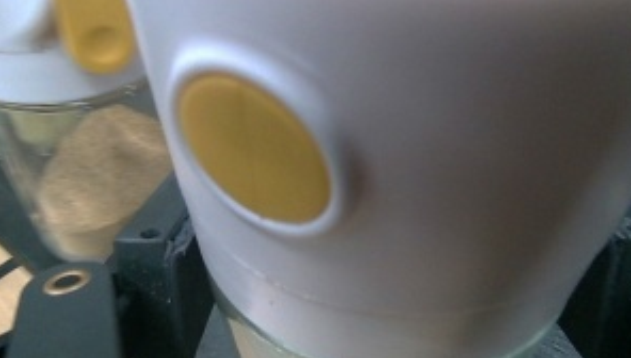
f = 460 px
Prompt: Find the real distance, not the image one, between the spot at pixel <600, 356> and the spot at pixel <82, 92>. Give it in m. A rough figure will do. Digits only.
Response: 0.13

Prompt: Looking at this photo, what's the depth of the spot at pixel <58, 35>? Give it in m. A rough figure will do. Digits only.
Response: 0.11

Prompt: What's the z-distance of the spot at pixel <7, 35> from the camera? Give it in m. A rough figure will do. Digits only.
Response: 0.11

Prompt: Camera distance of the spot at pixel <600, 356>? Give it in m. A rough figure will do. Digits only.
Response: 0.08

Prompt: Depth reading at the spot at pixel <82, 92>? Give it in m. A rough figure will do. Digits only.
Response: 0.13

